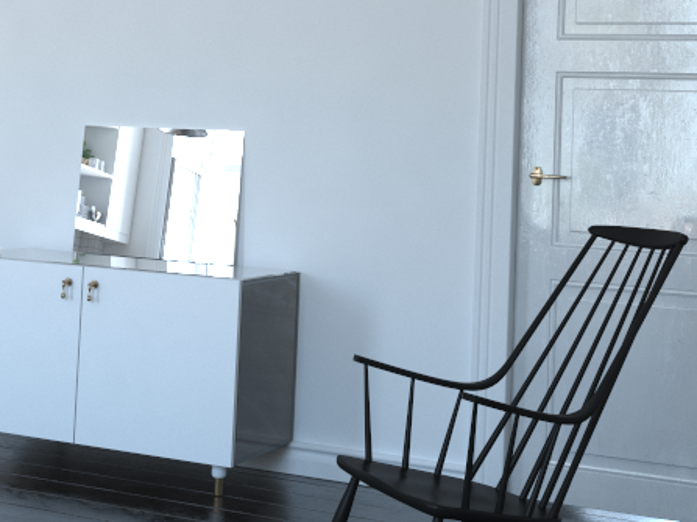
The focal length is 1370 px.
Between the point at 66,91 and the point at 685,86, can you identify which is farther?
the point at 66,91

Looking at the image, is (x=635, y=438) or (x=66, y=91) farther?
(x=66, y=91)

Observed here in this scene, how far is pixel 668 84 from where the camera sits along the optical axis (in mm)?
4726

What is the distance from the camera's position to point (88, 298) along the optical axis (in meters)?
4.75

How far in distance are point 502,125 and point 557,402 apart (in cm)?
96

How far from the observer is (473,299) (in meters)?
4.92

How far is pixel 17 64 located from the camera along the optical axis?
5507mm

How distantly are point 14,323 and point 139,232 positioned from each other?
25.4 inches

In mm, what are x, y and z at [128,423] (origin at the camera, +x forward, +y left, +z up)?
(4769, 753, -551)

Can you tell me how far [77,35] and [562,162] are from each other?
1.98 m

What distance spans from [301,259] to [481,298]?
68 cm

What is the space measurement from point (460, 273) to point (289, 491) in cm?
96

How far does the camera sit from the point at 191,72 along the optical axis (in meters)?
5.25

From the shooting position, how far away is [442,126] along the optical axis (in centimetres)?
493

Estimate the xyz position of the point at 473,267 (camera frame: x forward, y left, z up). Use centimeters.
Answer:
(492, -43, -1)

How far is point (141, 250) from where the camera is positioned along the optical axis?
530 cm

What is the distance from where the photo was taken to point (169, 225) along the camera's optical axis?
5.26 meters

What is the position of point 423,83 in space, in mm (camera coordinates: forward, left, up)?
(4944, -270, 636)

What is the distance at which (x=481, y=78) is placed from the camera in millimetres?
4846

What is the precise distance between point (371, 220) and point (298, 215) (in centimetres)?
28

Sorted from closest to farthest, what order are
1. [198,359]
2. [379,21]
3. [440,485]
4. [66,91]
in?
[440,485] < [198,359] < [379,21] < [66,91]

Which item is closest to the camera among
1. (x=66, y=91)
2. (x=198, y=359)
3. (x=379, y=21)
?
(x=198, y=359)
